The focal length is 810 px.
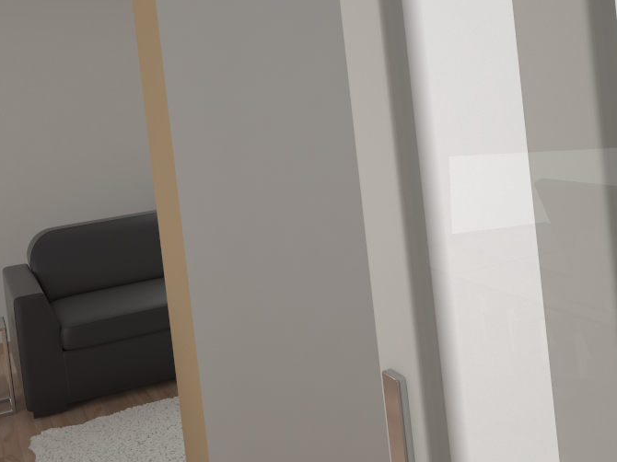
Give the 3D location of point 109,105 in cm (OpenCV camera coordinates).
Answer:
(-145, -91, 578)

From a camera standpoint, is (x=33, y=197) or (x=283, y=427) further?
(x=33, y=197)

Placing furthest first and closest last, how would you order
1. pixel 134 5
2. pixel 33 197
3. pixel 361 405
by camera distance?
1. pixel 33 197
2. pixel 361 405
3. pixel 134 5

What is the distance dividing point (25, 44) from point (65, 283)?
1.83 metres

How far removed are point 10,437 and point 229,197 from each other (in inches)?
105

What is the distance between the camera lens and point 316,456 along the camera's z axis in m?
2.24

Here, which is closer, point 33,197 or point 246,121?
point 246,121

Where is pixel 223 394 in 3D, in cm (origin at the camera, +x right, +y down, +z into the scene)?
(-21, 40, 210)

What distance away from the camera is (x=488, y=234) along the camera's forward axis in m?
1.07

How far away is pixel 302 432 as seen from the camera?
7.25 feet

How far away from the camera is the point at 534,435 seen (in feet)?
3.51

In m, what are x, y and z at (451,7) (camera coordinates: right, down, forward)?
(0.19, -0.29, 1.04)

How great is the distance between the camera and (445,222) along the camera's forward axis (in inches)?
45.6

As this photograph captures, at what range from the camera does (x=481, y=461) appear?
120cm

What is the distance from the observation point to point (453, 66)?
1.06 meters

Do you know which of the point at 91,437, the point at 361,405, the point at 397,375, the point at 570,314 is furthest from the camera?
the point at 91,437

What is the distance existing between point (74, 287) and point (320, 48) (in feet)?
10.4

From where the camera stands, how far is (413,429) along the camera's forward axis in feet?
4.33

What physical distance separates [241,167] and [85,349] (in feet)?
8.59

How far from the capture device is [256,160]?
2.06m

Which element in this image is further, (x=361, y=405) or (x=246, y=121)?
(x=361, y=405)

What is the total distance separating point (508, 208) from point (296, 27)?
1179mm

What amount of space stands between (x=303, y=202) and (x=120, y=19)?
412 cm
